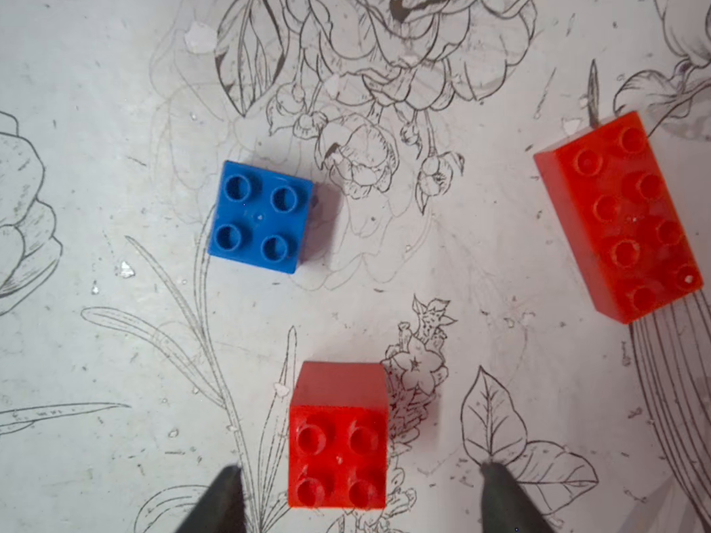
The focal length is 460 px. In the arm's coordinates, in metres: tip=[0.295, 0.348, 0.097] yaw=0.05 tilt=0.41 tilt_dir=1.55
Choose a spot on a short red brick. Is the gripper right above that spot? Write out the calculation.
Short red brick: at (337, 440)
Going straight down, the gripper lands at: (361, 387)
Offset right in the picture ≈ -0.008 m
Offset up in the picture ≈ -0.013 m
Picture right, in the arm's axes = (cos(yaw), sin(yaw)) = (cos(0.05), sin(0.05)) = (0.999, 0.050)
Picture up, in the arm's axes = (-sin(yaw), cos(yaw)) = (-0.050, 0.999)
Move = offset right * picture right + offset up * picture up = -0.008 * (0.999, 0.050) + (-0.013) * (-0.050, 0.999) = (-0.007, -0.013) m
New position = tip + move = (0.295, 0.348) + (-0.007, -0.013) = (0.288, 0.335) m
Distance to move = sqrt((-0.007)^2 + (-0.013)^2) = 0.015 m
Lined up (within 0.02 m)? 0.015 < 0.02, so yes
